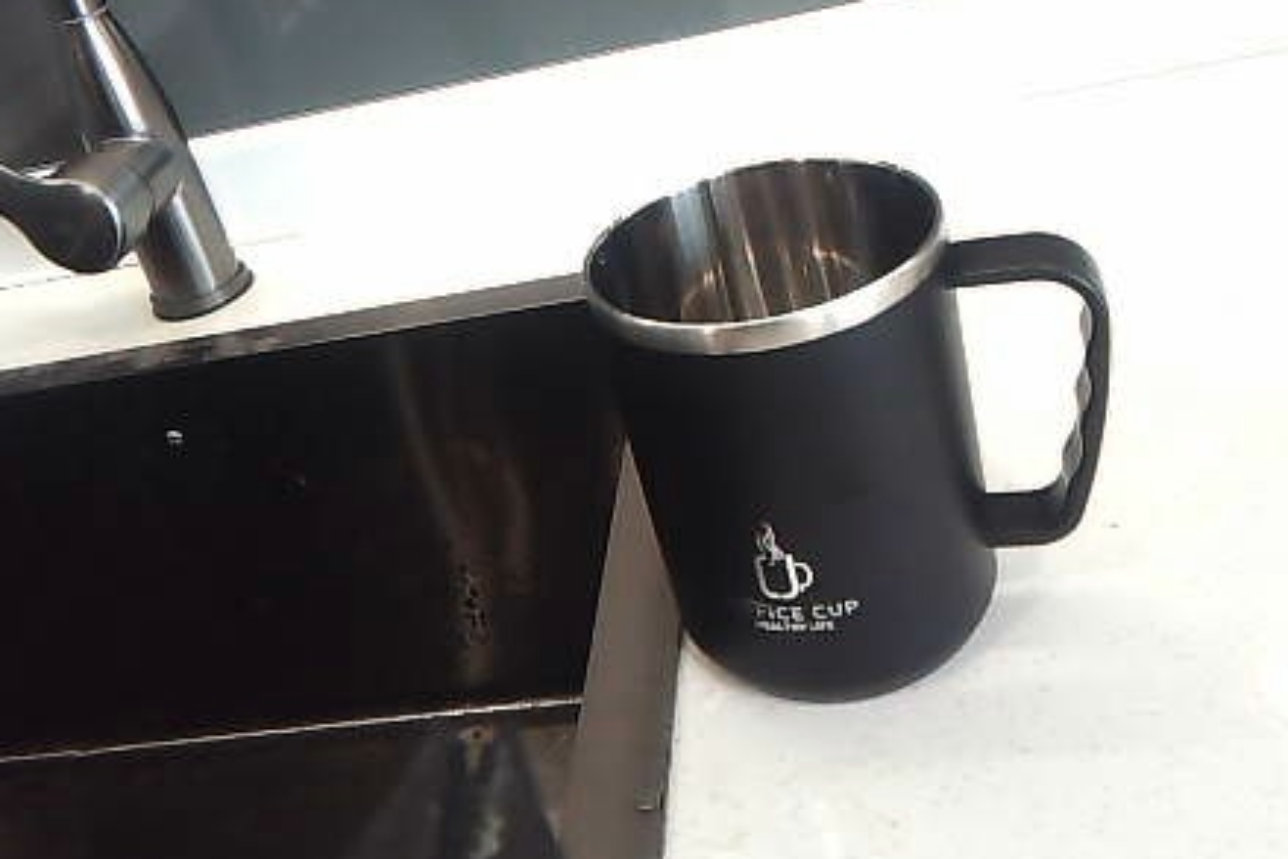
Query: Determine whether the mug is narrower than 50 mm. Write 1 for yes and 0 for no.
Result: 0
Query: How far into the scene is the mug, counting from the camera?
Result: 279 mm
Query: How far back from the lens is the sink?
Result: 603 mm
